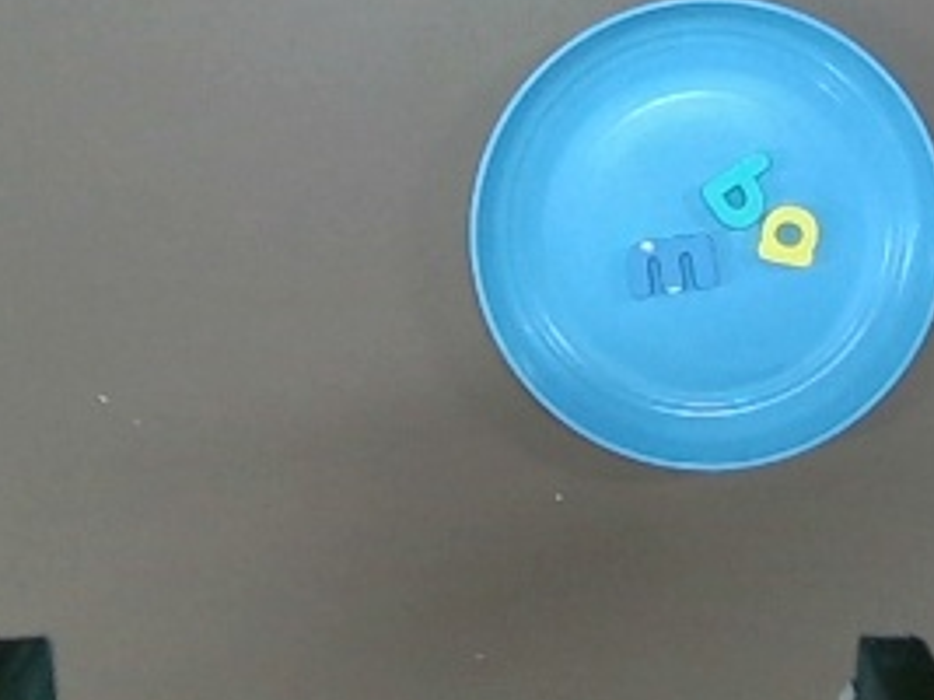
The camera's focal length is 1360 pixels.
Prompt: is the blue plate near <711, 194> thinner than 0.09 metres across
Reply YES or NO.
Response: NO

